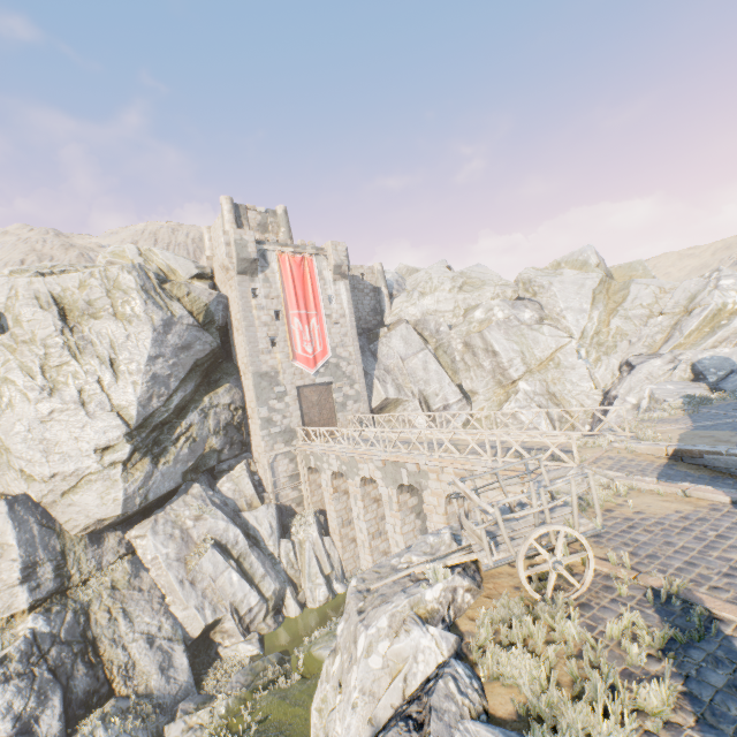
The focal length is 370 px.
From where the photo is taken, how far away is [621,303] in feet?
99.5

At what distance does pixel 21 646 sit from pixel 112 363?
12.2m

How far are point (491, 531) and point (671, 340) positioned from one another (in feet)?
85.8

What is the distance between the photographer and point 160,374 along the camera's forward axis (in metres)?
20.6

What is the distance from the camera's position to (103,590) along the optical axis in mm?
16906

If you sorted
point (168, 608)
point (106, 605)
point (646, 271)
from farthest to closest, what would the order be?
point (646, 271), point (168, 608), point (106, 605)

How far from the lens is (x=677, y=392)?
770 inches

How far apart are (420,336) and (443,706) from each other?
31178mm

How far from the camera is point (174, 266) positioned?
25.4 meters

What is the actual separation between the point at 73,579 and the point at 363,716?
742 inches

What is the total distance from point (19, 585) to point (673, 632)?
21.7 meters

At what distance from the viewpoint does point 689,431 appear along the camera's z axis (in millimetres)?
13766

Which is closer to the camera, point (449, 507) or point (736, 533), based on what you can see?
point (736, 533)

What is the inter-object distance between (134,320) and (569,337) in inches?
1199

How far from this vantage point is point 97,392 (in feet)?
62.2

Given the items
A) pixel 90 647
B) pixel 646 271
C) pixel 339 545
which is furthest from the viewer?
pixel 646 271

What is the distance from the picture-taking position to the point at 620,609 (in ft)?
17.5

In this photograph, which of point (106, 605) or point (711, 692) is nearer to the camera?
point (711, 692)

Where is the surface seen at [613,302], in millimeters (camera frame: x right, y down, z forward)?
(20627, -5582, 31062)

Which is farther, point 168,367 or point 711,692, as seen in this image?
point 168,367

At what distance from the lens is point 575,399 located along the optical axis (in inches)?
1096

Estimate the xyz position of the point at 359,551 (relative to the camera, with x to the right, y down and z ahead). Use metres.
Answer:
(-0.49, 10.36, 20.92)

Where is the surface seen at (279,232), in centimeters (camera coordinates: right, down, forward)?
(-780, -1193, 3222)
